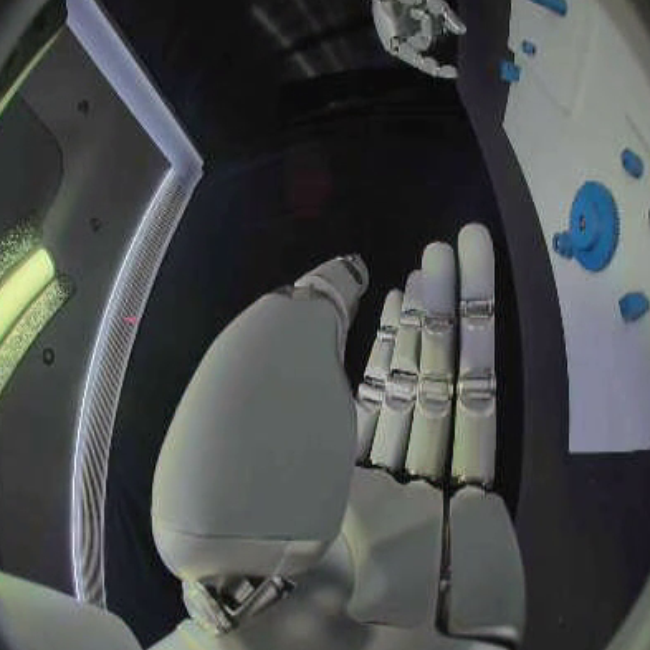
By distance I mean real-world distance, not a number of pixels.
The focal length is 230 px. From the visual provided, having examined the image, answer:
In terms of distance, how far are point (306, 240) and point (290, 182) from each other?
341 mm

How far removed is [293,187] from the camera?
3.222 feet

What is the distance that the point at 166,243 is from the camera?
127.3 cm

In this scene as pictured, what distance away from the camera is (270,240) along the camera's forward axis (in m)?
0.919

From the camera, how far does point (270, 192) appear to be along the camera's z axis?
1033 millimetres

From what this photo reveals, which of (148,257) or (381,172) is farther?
(148,257)

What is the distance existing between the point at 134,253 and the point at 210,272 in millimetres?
672

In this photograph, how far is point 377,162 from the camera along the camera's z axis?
854mm

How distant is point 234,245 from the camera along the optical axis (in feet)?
3.282

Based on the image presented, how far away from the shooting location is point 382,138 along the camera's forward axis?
0.894 metres

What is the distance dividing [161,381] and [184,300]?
13.71 inches

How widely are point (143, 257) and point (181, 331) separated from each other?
0.631m

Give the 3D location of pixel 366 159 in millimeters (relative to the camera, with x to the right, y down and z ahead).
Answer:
(181, -584, 883)

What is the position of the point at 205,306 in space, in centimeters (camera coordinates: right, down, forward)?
(-54.3, -7.0, 94.2)

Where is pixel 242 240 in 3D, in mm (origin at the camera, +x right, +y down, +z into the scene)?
(-387, -320, 989)

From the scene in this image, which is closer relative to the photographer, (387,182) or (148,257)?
(387,182)

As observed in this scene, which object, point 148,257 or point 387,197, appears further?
point 148,257

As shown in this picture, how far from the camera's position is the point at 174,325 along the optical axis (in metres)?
0.992

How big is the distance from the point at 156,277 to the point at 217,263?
0.619 m

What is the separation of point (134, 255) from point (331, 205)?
49.13 inches

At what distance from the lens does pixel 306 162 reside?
39.88 inches
